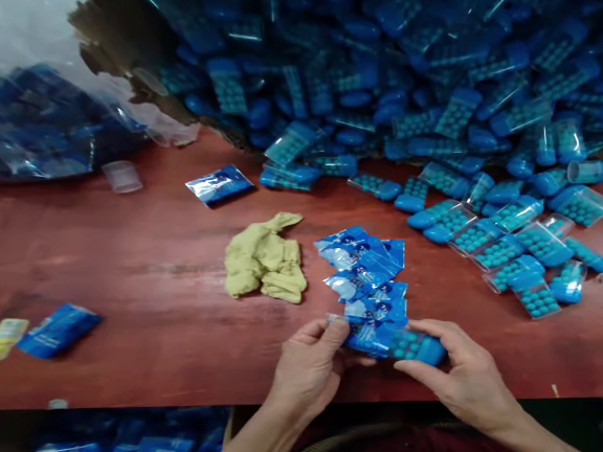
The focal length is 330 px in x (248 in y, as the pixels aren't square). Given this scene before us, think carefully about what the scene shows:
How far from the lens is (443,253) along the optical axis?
14.81 inches

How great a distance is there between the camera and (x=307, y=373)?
0.801 feet

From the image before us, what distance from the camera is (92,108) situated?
55.2cm

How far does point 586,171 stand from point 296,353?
1.494 feet

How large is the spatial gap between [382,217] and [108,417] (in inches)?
22.60

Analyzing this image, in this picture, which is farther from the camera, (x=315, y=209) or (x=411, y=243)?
(x=315, y=209)

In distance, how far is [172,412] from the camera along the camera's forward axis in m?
0.510

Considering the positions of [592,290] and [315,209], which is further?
[315,209]

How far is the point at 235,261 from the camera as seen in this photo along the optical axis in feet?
1.346

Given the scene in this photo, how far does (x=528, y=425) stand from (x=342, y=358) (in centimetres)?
17.2

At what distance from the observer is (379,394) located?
293 mm

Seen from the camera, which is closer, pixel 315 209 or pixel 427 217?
pixel 427 217

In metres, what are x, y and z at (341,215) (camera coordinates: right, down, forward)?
(0.053, -0.019, 0.446)

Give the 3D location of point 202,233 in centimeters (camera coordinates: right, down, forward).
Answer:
(-11.9, 1.8, 47.8)

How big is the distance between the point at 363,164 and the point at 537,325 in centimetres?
36.2

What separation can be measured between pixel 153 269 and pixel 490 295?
40.8cm

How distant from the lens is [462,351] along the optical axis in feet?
0.693

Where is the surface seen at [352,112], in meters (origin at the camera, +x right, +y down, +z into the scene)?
(0.070, -0.185, 0.465)

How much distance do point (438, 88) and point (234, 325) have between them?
46.2 centimetres

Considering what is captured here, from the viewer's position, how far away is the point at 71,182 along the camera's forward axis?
1.901ft

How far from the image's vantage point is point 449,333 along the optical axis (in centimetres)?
22.5
